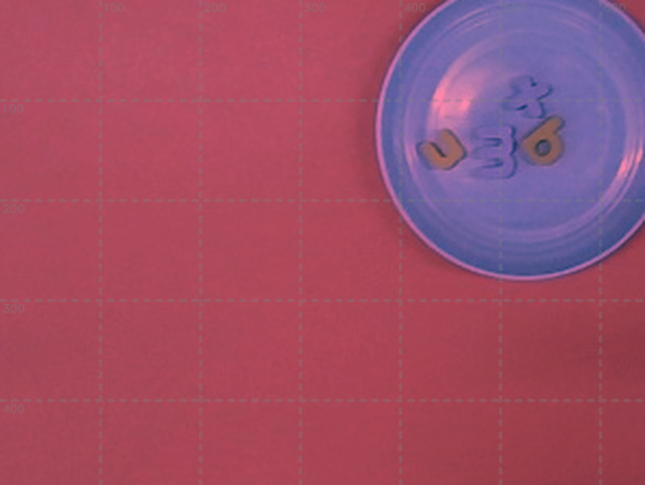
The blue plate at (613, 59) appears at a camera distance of 21 in.
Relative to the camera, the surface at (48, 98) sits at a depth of 25 in.
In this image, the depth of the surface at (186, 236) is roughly 25 in.
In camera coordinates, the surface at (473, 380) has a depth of 24 in.
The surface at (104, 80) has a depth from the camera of 25 in.
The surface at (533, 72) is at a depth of 22 in.
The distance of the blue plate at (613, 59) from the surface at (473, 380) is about 10 in.
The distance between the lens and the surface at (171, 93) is 24 in.
